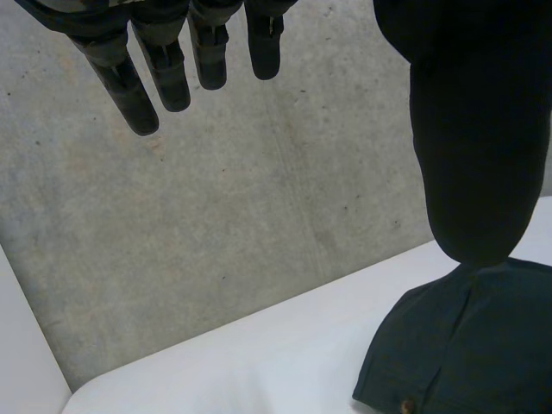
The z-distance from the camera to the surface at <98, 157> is 0.645 m.
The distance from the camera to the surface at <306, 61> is 0.715 m.
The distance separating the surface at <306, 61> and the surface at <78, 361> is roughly 0.777 m.
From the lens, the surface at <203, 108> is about 0.678 m away.
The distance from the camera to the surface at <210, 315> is 0.729 m.
